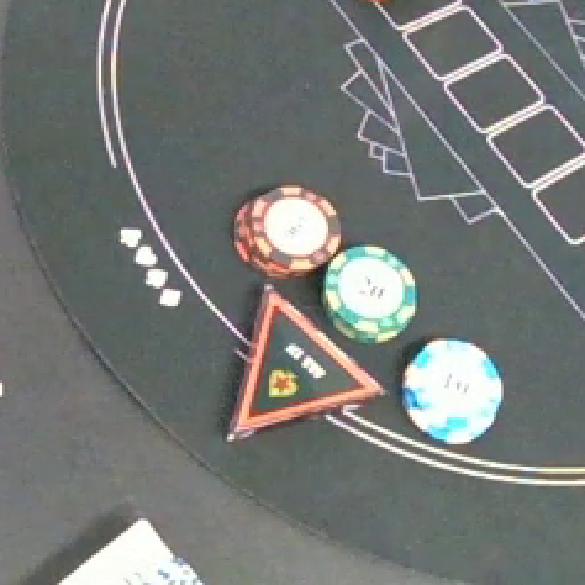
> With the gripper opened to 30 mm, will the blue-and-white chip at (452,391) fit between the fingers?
no
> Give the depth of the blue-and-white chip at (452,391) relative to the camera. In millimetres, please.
404 mm
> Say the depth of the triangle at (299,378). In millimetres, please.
395 mm
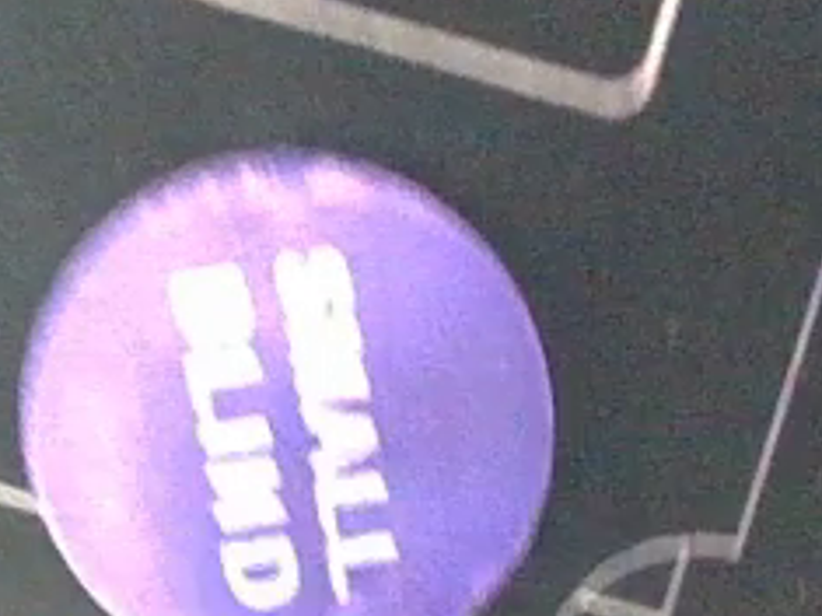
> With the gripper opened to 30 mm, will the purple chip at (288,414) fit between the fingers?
no
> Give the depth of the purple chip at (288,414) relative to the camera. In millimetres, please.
121 mm
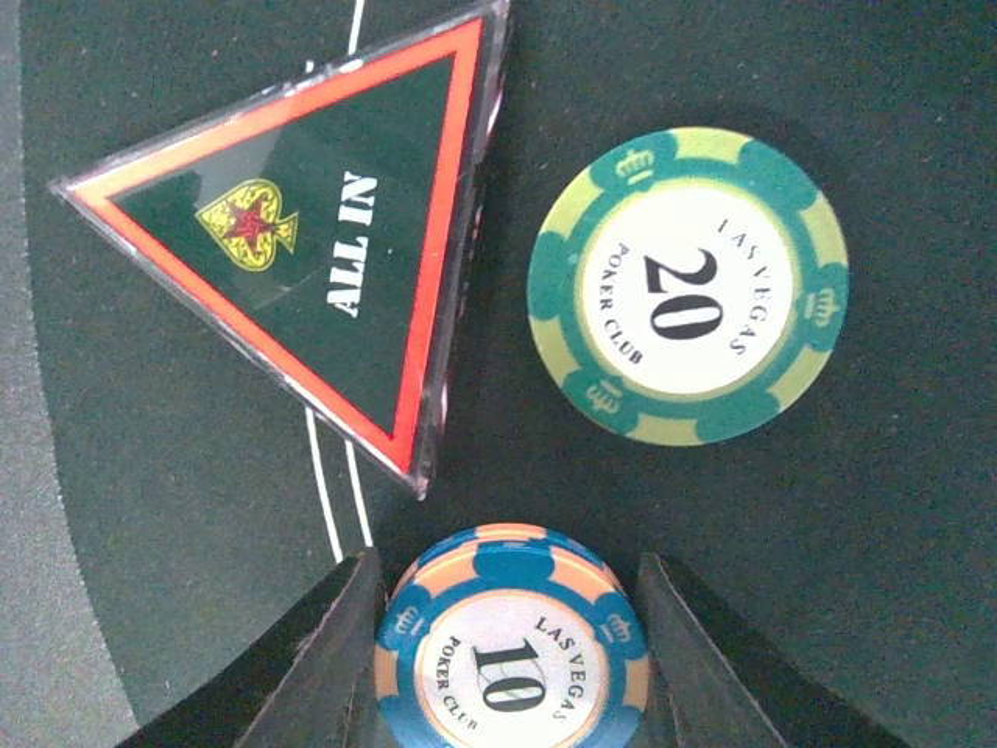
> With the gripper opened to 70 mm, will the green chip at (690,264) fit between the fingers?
yes
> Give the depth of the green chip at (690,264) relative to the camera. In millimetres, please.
75 mm
